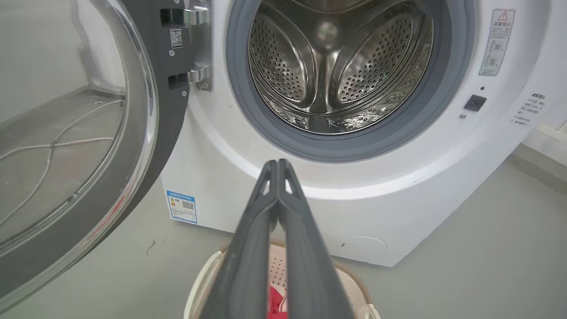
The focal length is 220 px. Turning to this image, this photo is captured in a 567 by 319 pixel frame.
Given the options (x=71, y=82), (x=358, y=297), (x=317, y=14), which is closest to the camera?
(x=71, y=82)

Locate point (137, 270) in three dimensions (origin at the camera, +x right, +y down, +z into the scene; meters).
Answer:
(-0.337, 0.272, 0.501)

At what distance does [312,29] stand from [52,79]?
0.611 meters

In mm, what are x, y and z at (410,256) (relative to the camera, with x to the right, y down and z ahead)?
(390, 307, 648)

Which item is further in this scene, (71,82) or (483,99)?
(483,99)

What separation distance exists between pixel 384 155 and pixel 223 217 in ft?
1.293

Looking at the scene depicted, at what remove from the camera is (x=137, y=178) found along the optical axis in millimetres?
210

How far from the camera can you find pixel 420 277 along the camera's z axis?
0.599 m

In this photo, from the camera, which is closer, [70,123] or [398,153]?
[70,123]

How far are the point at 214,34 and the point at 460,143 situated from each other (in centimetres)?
42.7

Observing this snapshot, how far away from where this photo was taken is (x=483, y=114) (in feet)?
1.062

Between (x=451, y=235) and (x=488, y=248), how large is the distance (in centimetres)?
13.3

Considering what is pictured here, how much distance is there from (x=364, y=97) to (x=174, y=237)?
70.8 centimetres

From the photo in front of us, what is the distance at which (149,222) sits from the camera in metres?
0.600

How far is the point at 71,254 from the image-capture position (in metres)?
0.192

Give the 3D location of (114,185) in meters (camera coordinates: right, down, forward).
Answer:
(-0.174, 0.032, 0.225)

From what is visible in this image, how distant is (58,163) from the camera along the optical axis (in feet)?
0.728

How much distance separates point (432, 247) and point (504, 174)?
0.854 metres

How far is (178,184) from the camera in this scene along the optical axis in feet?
1.609

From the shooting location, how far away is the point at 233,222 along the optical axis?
0.551 m

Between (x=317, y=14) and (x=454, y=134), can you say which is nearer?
(x=454, y=134)

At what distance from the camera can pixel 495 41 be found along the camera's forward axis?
0.269 m

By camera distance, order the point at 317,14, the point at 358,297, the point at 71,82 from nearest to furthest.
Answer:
the point at 71,82 → the point at 358,297 → the point at 317,14
